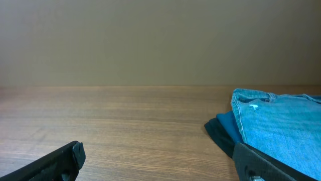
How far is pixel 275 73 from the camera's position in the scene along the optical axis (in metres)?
0.543

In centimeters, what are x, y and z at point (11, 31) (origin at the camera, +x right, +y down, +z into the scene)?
(-57.0, -22.6, 62.5)

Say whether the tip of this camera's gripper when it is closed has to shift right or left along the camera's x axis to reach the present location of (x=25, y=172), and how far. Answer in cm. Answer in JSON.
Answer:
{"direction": "left", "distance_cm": 4.7}

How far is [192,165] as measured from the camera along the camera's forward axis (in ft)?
0.983

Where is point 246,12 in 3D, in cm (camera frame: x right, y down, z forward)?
(25.7, -22.6, 47.4)

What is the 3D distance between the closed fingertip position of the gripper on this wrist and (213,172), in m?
0.238

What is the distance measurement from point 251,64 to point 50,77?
2.623 ft

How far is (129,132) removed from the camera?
1.307 ft

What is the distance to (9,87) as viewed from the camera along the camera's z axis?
749 mm

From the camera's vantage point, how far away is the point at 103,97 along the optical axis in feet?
1.923

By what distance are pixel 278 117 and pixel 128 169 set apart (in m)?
0.321

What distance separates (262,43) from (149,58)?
370 mm

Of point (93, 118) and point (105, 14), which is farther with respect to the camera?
point (105, 14)

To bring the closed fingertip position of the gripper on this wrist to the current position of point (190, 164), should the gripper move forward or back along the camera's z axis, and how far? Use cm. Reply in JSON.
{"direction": "forward", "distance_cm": 20.9}

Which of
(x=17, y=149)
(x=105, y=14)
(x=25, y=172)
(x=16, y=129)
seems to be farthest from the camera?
(x=105, y=14)

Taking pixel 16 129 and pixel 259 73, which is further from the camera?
pixel 259 73

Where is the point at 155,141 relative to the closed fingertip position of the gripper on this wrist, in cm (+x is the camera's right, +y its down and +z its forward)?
(-0.7, 8.1, 27.0)

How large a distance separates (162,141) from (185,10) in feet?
1.272

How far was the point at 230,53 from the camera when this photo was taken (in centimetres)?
53.7

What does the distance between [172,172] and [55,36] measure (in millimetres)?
625

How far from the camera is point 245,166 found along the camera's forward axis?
8.4cm

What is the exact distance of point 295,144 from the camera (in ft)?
0.879

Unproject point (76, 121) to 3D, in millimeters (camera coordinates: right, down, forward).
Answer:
(-231, 90, 457)

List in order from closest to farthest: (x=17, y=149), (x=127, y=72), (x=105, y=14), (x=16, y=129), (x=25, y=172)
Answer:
(x=25, y=172) < (x=17, y=149) < (x=16, y=129) < (x=105, y=14) < (x=127, y=72)

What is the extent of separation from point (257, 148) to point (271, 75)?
381mm

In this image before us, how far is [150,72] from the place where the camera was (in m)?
0.614

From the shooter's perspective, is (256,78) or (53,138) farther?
(256,78)
